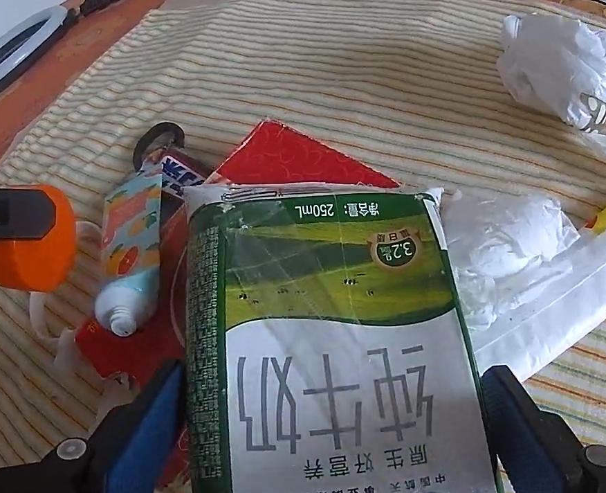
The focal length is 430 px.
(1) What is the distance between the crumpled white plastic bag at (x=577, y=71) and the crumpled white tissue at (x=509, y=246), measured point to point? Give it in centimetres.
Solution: 9.5 centimeters.
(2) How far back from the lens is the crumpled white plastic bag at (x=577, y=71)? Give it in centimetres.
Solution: 14.7 centimeters.
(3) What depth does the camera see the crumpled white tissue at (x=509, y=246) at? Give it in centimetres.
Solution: 12.8 centimeters.
